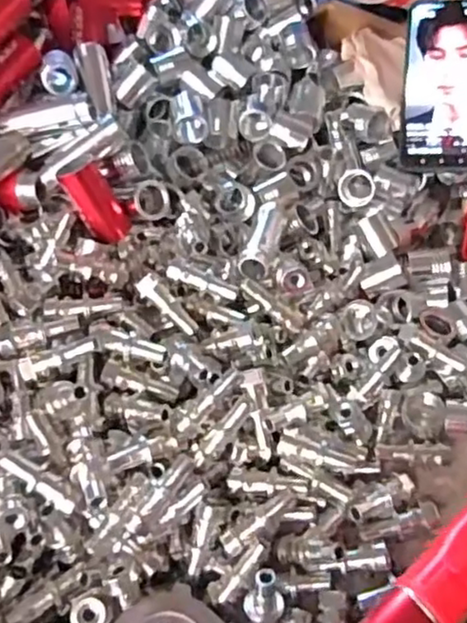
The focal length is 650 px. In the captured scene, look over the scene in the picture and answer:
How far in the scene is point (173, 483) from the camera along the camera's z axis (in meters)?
0.40

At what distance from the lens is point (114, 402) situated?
0.44 meters

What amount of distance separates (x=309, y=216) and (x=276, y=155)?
0.06 metres

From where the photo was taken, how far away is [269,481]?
423 millimetres

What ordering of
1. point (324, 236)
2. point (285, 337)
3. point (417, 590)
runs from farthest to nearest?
point (324, 236) > point (285, 337) > point (417, 590)

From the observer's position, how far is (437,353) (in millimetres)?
454

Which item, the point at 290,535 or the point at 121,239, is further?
the point at 121,239

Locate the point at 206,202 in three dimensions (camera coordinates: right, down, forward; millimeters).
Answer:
(-22, -91, 533)

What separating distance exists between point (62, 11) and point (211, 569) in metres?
0.47

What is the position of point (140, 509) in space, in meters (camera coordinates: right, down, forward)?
(-0.054, 0.116, 0.392)

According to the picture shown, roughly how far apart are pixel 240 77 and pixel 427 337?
0.28 m

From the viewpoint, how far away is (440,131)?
0.54m

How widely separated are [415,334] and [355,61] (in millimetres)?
264

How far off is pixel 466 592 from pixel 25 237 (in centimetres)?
37.9

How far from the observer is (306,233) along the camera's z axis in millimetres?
506

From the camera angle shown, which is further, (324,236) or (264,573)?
(324,236)

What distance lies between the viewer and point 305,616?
1.296 feet

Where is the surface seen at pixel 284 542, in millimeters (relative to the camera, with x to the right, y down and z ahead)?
(33, 147, 417)

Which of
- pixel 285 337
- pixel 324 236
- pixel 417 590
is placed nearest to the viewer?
pixel 417 590

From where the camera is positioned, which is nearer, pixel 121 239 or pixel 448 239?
pixel 121 239

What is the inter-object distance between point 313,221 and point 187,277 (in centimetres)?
12.9

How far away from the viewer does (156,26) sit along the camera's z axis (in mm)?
593

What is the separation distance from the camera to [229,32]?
0.58 metres
